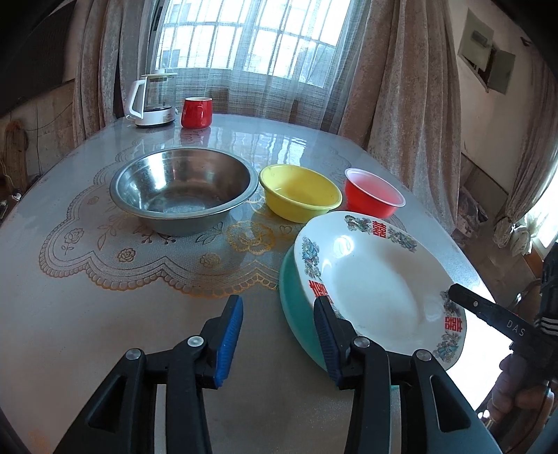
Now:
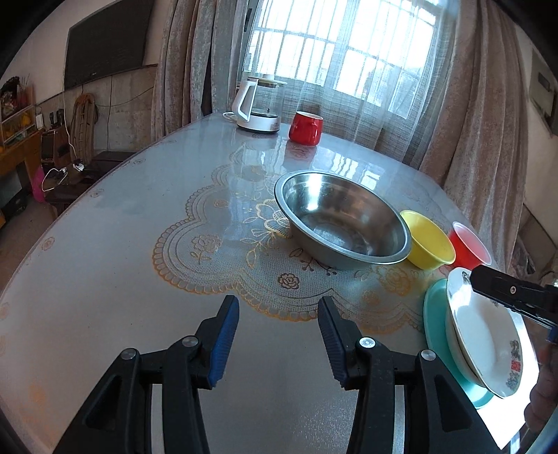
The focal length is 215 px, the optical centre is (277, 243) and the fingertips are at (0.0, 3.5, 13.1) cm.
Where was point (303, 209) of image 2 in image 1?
[153, 189]
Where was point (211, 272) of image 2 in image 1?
[72, 259]
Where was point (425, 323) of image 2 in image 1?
[280, 281]
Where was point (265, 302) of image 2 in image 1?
[103, 277]
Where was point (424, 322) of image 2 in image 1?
[280, 280]
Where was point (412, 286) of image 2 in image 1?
[277, 242]
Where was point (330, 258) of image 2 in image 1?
[163, 227]
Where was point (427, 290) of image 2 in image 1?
[293, 243]
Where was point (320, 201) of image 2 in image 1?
[167, 177]
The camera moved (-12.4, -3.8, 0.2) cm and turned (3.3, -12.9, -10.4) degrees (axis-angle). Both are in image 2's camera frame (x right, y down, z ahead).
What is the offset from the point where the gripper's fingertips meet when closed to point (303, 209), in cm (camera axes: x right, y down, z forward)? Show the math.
In image 1: (153, 189)
Lens distortion: too large to triangulate
Estimated depth ≈ 28.3 cm
Right of the camera ≈ 3.6 cm
Down from the camera ≈ -4.7 cm
From the fingertips = (right, down, depth) - fingertips = (3.6, -4.7, 28.3) - (0.0, 3.5, 13.1) = (3.6, -8.2, 15.2) cm
Between the fingers? no
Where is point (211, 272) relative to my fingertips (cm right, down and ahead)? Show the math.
In image 1: (72, 259)
Lens distortion: too large to triangulate
Estimated depth ≈ 19.8 cm
Right of the camera ≈ -6.3 cm
Down from the camera ≈ 2.7 cm
From the fingertips = (right, down, depth) - fingertips = (-6.3, 2.7, 19.8) - (0.0, 3.5, 13.1) = (-6.3, -0.8, 6.7) cm
Between the fingers? no
